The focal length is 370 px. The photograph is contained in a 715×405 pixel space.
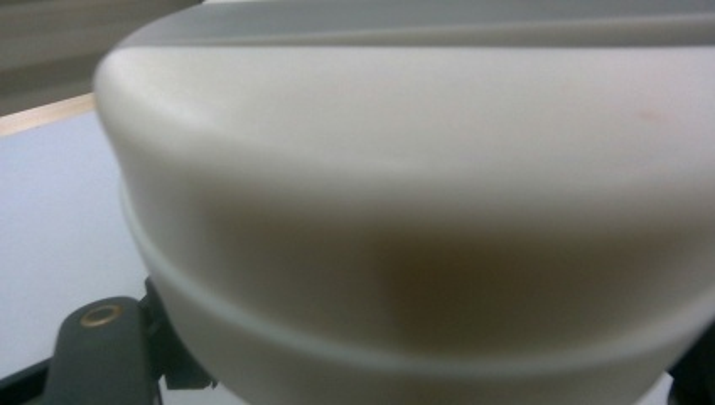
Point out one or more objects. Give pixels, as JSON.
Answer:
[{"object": "lid", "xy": [420, 211]}]

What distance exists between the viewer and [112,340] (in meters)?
0.064

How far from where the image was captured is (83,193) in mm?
229

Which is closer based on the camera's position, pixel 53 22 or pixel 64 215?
pixel 64 215

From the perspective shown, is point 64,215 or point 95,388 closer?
point 95,388

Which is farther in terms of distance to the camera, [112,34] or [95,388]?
[112,34]

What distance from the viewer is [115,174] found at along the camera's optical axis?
0.246 m

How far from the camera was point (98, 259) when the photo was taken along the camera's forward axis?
0.614 ft

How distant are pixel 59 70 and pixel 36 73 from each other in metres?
0.064

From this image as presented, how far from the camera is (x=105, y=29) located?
125.4 cm

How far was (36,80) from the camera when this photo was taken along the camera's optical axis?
116.3 centimetres

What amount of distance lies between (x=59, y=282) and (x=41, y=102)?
1408 mm

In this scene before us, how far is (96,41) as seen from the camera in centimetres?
124.8

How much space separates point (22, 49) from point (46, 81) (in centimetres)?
10.3

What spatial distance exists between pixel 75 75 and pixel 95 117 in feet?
4.080

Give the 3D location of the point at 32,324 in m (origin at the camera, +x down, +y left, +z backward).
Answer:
(0.053, 0.141, -0.158)

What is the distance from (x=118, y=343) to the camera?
6.4 cm

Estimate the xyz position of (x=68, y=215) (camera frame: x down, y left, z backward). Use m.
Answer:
(0.007, 0.170, -0.213)
